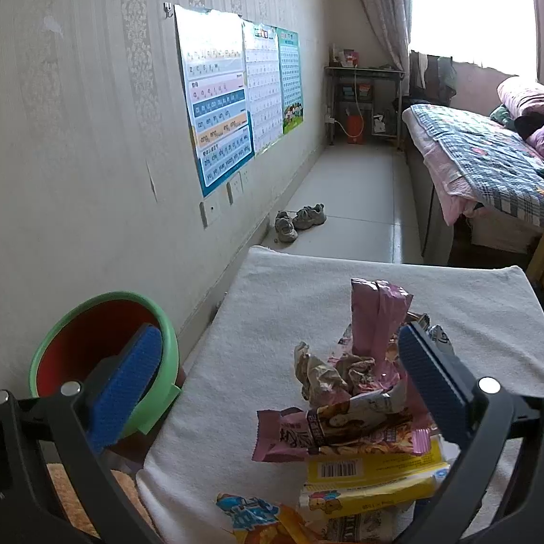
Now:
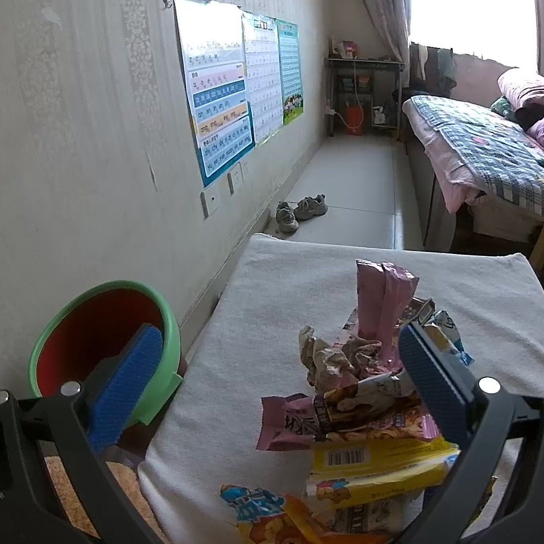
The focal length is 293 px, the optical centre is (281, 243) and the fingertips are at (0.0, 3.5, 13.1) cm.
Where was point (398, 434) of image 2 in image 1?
[389, 449]
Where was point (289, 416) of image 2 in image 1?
[284, 429]
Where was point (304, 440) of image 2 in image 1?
[299, 453]
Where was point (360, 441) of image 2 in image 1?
[352, 455]
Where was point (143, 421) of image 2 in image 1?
[141, 430]
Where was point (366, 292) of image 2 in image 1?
[360, 310]
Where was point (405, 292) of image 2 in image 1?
[398, 309]
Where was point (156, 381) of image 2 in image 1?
[155, 390]
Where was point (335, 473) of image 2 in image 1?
[328, 485]
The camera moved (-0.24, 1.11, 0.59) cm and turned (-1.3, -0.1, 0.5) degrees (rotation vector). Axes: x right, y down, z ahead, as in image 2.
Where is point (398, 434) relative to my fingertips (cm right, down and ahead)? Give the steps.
In image 1: (389, 449)
Lens distortion: too large to triangulate
Estimated depth ≈ 16.2 cm
Right of the camera ≈ 8.3 cm
Down from the camera ≈ 13.5 cm
From the fingertips = (right, down, depth) - fingertips = (8.3, 13.5, 16.2) - (0.0, 3.5, 13.1) = (8.3, 10.0, 3.1) cm
Is that point where the fingertips would close? no
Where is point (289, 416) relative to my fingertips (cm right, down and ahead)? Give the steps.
In image 1: (284, 429)
Lens distortion: too large to triangulate
Estimated depth ≈ 20.9 cm
Right of the camera ≈ 0.7 cm
Down from the camera ≈ 14.2 cm
From the fingertips = (right, down, depth) - fingertips = (0.7, 14.2, 20.9) - (0.0, 3.5, 13.1) = (0.7, 10.7, 7.8) cm
Is that point where the fingertips would close? no
